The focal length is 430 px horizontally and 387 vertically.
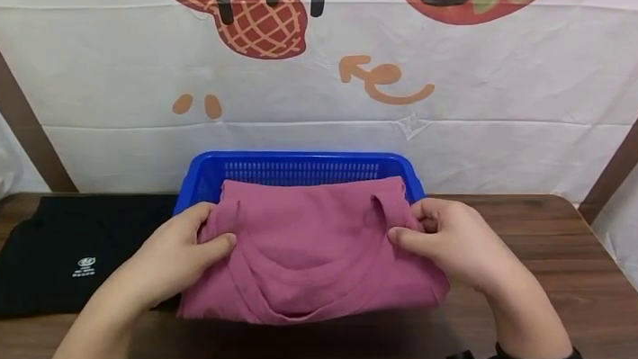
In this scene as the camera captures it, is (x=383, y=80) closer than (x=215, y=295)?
No

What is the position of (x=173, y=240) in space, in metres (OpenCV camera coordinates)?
(-0.138, 0.064, 0.412)

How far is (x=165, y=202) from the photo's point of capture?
0.74m

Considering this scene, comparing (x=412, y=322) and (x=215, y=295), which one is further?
(x=412, y=322)

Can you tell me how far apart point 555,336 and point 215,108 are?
1.658 feet

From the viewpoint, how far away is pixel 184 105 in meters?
0.61

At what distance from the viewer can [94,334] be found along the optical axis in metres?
0.36

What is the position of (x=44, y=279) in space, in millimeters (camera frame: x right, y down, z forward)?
(-378, 153, 600)

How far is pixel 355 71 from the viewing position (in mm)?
610

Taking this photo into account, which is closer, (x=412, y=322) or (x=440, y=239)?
(x=440, y=239)

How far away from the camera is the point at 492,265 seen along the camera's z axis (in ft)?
1.32

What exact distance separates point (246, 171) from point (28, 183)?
1.250 ft

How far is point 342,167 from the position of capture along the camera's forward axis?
73.1 centimetres

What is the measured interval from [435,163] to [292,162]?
24.6cm

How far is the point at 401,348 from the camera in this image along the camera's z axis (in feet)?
1.90

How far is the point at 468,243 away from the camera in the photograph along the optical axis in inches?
16.47

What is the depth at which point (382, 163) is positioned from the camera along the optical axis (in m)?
0.72

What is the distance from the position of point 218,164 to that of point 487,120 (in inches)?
17.18

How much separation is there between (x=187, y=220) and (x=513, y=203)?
2.019ft

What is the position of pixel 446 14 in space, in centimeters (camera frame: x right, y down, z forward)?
(16.7, -24.0, 55.6)

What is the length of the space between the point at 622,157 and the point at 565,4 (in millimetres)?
350
